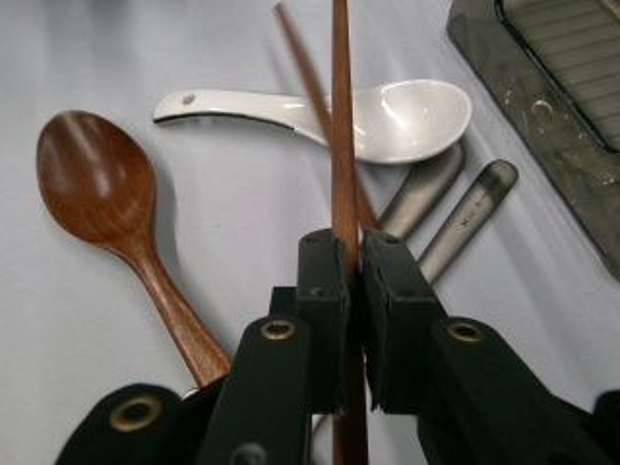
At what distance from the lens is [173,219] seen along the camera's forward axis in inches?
6.51

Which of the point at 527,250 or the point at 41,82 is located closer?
the point at 527,250

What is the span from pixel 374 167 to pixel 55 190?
0.124 meters

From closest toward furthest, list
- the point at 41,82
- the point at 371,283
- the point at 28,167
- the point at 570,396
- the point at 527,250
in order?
the point at 371,283 < the point at 570,396 < the point at 527,250 < the point at 28,167 < the point at 41,82

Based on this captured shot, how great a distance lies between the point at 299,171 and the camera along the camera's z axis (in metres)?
0.174

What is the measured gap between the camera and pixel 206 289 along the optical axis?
0.496ft

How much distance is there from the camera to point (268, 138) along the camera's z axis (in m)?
0.183

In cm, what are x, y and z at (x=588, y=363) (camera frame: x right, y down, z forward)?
(8.9, 4.2, 13.5)

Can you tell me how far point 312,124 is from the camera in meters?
0.171

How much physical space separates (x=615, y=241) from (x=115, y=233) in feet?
0.567

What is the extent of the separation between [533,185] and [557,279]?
0.040 meters

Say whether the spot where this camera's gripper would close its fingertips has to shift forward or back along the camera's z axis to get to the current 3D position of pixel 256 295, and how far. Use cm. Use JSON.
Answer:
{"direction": "forward", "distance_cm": 3.7}

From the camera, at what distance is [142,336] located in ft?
0.472

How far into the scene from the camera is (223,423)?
0.050m

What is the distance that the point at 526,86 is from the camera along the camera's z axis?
0.164m

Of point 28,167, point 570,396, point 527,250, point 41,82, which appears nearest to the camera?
point 570,396

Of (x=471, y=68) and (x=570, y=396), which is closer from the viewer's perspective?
(x=570, y=396)

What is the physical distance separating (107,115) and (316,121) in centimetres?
9.9

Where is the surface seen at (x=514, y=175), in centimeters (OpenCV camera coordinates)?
(8.1, -2.3, 16.7)

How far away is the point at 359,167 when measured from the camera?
17.3 centimetres

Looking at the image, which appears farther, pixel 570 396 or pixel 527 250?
pixel 527 250

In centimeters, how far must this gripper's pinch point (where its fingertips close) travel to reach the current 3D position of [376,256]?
2.7

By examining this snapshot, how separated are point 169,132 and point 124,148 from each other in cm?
2.6

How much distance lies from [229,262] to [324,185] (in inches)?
1.93

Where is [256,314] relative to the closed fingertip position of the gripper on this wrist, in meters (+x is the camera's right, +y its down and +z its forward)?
(-0.026, 0.022, 0.034)

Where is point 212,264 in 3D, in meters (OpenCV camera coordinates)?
(-0.036, 0.012, 0.156)

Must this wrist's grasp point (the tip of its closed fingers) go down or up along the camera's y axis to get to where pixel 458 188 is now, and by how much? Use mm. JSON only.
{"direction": "up", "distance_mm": 24}
